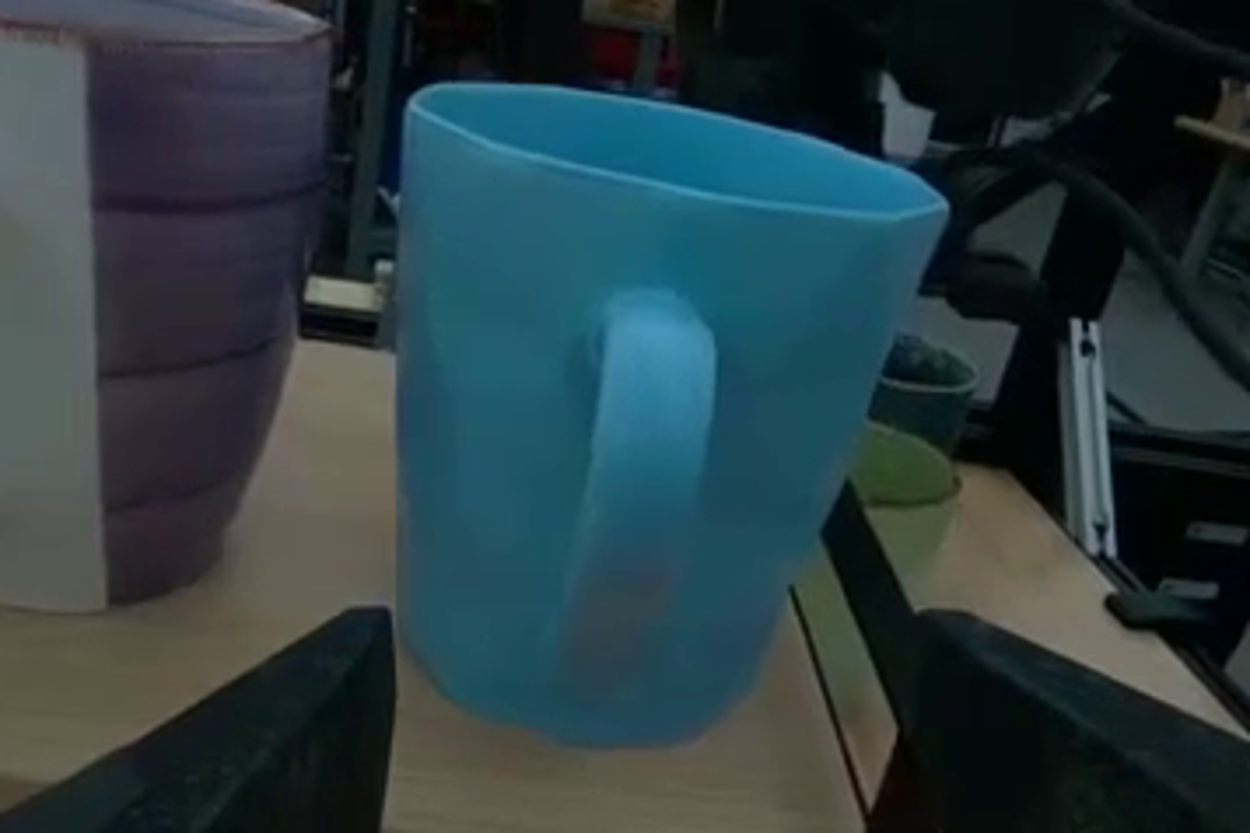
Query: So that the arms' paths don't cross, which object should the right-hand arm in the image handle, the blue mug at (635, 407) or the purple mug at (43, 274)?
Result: the blue mug
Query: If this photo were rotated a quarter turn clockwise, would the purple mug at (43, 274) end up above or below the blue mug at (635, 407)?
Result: above
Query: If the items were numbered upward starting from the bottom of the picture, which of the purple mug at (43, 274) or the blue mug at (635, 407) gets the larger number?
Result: the purple mug
